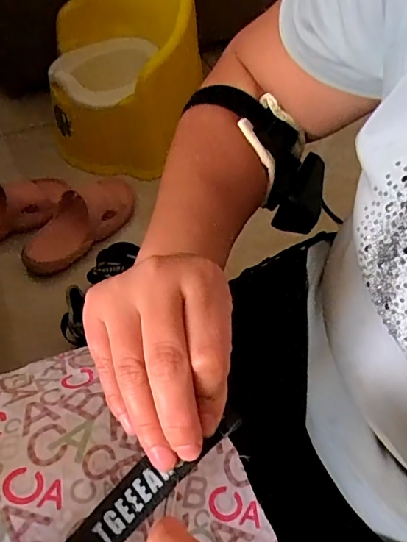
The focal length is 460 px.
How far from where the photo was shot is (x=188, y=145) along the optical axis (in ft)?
1.055

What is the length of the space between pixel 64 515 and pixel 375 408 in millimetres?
173

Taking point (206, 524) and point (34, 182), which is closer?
point (206, 524)

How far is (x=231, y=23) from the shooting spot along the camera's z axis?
3.975 feet

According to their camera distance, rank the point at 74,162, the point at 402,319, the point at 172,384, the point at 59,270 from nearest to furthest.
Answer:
the point at 172,384, the point at 402,319, the point at 59,270, the point at 74,162

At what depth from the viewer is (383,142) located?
0.757 ft

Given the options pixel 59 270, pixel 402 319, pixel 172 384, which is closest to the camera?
pixel 172 384

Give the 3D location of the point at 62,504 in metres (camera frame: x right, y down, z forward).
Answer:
(-0.069, 0.115, 0.217)

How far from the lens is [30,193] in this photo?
85.5 centimetres

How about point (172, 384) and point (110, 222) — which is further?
point (110, 222)

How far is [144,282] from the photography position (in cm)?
20.6

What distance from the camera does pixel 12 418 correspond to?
0.245m

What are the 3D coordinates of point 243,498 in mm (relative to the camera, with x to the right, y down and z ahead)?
(23, 129, 255)

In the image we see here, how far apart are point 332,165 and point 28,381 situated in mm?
423

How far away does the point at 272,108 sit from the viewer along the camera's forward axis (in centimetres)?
34.4

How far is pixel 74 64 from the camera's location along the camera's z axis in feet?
3.153

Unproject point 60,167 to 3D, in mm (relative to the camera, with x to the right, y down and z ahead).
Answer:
(-299, -214, 958)

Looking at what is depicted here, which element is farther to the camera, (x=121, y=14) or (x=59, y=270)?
(x=121, y=14)

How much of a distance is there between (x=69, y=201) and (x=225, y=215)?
23.52 inches

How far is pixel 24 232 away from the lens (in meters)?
0.856

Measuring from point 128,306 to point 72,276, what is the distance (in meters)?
0.636

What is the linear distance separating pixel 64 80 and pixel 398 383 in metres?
0.833

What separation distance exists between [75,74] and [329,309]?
85.4cm
